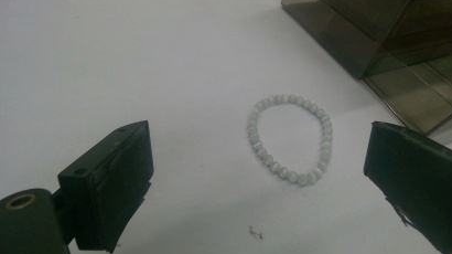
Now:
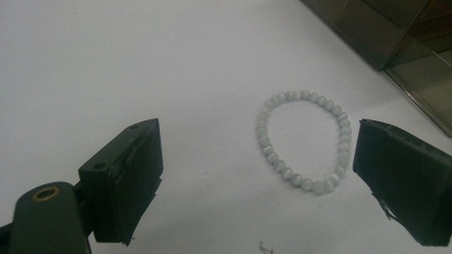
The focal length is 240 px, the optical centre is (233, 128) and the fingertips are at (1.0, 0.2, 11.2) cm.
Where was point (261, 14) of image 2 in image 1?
[253, 26]
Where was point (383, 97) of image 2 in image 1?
[361, 103]
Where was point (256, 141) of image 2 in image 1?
[247, 138]
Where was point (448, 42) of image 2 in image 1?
[417, 56]
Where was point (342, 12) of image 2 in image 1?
[326, 26]
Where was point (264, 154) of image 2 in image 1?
[254, 149]
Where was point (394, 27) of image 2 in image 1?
[370, 40]
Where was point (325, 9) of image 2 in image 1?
[311, 23]
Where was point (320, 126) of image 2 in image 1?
[305, 126]
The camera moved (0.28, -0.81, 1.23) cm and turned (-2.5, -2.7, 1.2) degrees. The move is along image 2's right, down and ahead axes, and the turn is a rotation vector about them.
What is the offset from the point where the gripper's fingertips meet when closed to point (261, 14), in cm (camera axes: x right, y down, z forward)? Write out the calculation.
Match in image 1: (253, 26)
Lens distortion: small
Without the rotation = (253, 26) rotated by (2.5, 2.7, -1.2) degrees = (263, 12)
Disparity in x = 263 - 261 = 2 px, too small to triangulate
Depth by eye ≈ 22.3 cm
Right of the camera = (x - centre x) * depth / focal length = (261 - 233) * 22.3 / 240 = 2.6 cm
Down from the camera = (y - centre y) * depth / focal length = (14 - 128) * 22.3 / 240 = -10.6 cm
From the fingertips = (right, down, depth) - fingertips = (2.6, -10.6, 22.3) - (1.0, 0.2, 11.2) = (1.6, -10.8, 11.1) cm
Would closing now pinch that exact spot? no
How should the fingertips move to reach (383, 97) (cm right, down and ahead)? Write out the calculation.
Match in image 1: (361, 103)
Lens distortion: small
Without the rotation = (361, 103) rotated by (2.5, 2.7, -1.2) degrees = (376, 89)
Disparity in y = 89 - 97 = -8 px, too small to triangulate
Depth by eye ≈ 16.6 cm
Right of the camera = (x - centre x) * depth / focal length = (383 - 233) * 16.6 / 240 = 10.4 cm
Down from the camera = (y - centre y) * depth / focal length = (97 - 128) * 16.6 / 240 = -2.1 cm
From the fingertips = (right, down, depth) - fingertips = (10.4, -2.1, 16.6) - (1.0, 0.2, 11.2) = (9.4, -2.3, 5.4) cm
Would closing now pinch that exact spot? no
